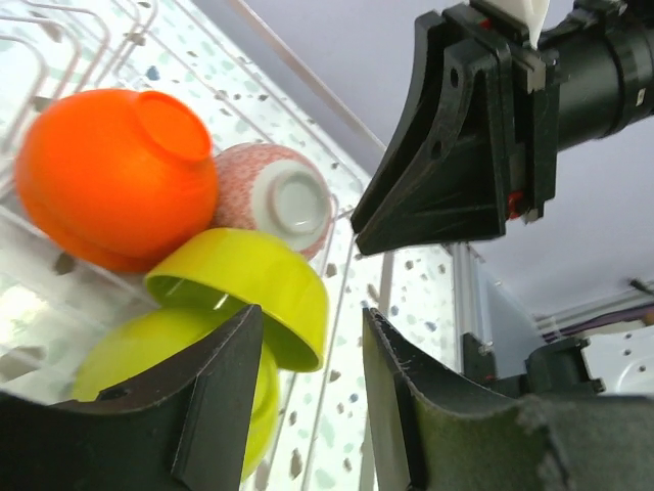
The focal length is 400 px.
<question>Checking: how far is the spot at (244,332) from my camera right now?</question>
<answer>Looks like 116 millimetres.</answer>
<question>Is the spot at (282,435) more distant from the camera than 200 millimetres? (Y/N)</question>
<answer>Y</answer>
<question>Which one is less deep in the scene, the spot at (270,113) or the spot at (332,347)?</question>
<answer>The spot at (332,347) is closer.</answer>
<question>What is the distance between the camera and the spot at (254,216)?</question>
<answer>285 millimetres from the camera.</answer>
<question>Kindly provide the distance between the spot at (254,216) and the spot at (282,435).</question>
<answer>~163 millimetres</answer>
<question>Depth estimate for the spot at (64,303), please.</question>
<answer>231 millimetres, roughly.</answer>
